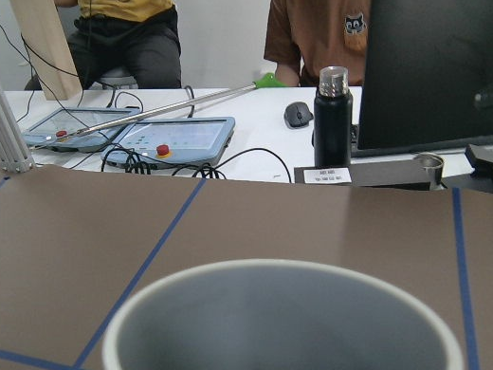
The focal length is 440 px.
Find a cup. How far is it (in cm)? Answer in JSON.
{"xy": [248, 351], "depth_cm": 14.8}
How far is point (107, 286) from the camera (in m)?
0.583
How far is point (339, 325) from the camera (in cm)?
13.8
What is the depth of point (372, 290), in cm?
13.0
